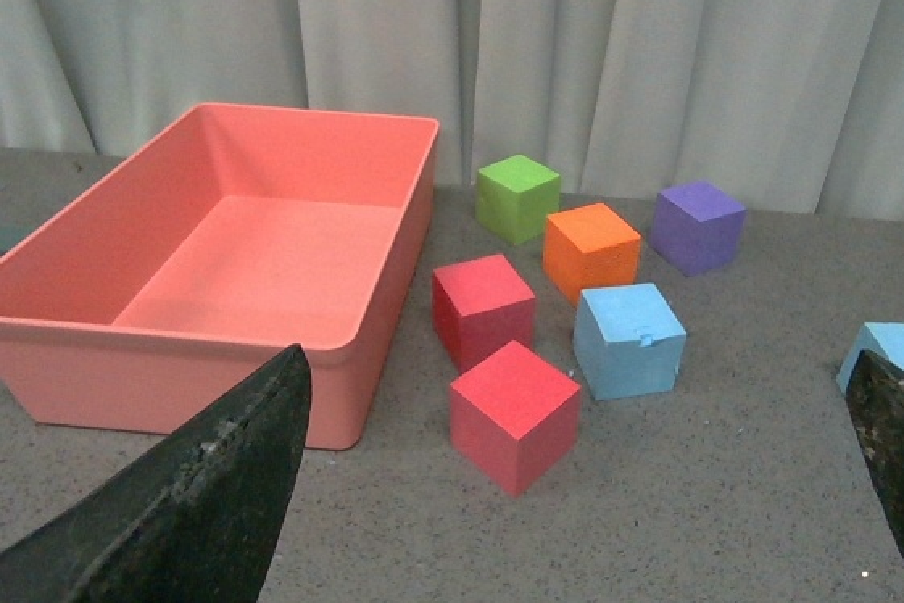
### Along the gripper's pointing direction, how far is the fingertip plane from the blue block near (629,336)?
28 centimetres.

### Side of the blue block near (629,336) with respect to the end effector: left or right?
The answer is right.

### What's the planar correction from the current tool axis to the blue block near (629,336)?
Shift 7 centimetres to the right and 20 centimetres down.

